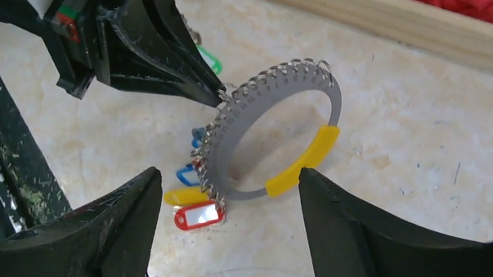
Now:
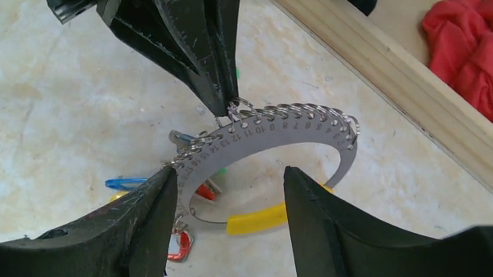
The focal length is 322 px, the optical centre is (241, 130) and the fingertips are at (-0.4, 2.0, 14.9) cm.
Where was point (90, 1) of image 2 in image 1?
[90, 74]
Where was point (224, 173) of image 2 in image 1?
[239, 146]
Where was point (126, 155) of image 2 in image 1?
[159, 164]
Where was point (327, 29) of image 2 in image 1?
out of view
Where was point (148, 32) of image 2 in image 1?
[136, 73]
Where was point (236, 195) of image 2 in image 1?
[254, 162]
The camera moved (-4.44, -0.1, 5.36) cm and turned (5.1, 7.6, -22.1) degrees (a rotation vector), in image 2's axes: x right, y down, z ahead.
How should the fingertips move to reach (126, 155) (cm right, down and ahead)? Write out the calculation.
Same point in image 1: (159, 164)
Lens distortion: small
With the camera's turn undone = (159, 164) rotated by (-5.1, -7.6, 22.1) degrees = (99, 151)
Parallax in x = 99 - 126 = -27 px
Pixels from centre = 99 - 241 = -142 px
Depth = (focal length * move right - pixels from centre * move ahead) / parallax = (322 * (-4.44) - (-142) * 5.36) / (-27) = (-1429.68 - (-761.12)) / (-27) = -668.56 / (-27) = 24.8 cm
Right of the camera = (x - centre x) * depth / focal length = (126 - 241) * 24.8 / 322 = -8.9 cm
Down from the camera = (y - centre y) * depth / focal length = (155 - 130) * 24.8 / 322 = 1.9 cm
Offset = (right, down, depth) - fingertips = (-8.9, 1.9, 24.8) - (-0.4, 2.0, 14.9) = (-8.5, -0.1, 9.9) cm
Is that point where the fingertips would close? no
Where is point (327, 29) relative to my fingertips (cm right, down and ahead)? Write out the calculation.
Same point in image 1: out of view, so can't triangulate
Estimated depth ~ 34.2 cm
Right of the camera = (x - centre x) * depth / focal length = (327 - 241) * 34.2 / 322 = 9.1 cm
Down from the camera = (y - centre y) * depth / focal length = (29 - 130) * 34.2 / 322 = -10.7 cm
Offset = (right, down, depth) - fingertips = (9.1, -10.7, 34.2) - (-0.4, 2.0, 14.9) = (9.5, -12.7, 19.3) cm
Is that point where the fingertips would close? no
